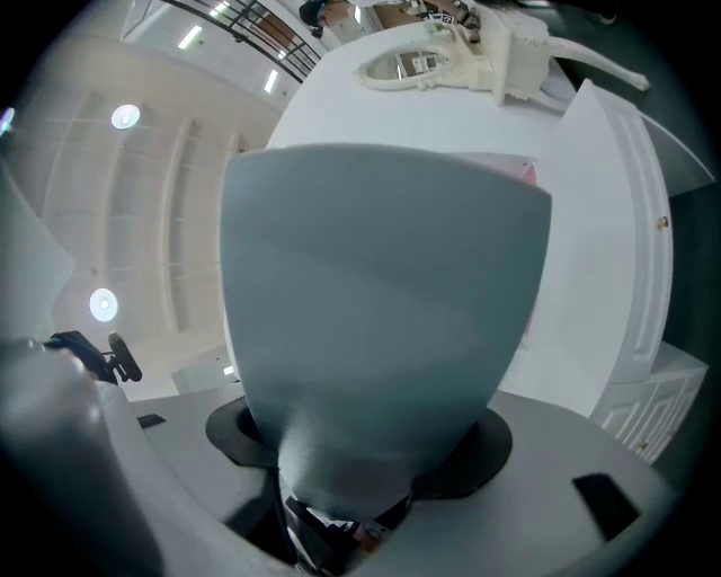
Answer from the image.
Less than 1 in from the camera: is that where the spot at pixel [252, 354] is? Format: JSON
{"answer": false}
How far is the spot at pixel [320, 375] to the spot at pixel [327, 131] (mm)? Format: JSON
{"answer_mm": 1498}
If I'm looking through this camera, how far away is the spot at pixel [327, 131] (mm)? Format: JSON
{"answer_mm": 961}
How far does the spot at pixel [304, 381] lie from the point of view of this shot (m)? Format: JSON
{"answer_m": 0.049}
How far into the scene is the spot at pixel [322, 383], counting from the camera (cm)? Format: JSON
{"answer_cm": 4.9}
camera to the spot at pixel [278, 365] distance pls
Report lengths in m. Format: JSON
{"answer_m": 0.048}
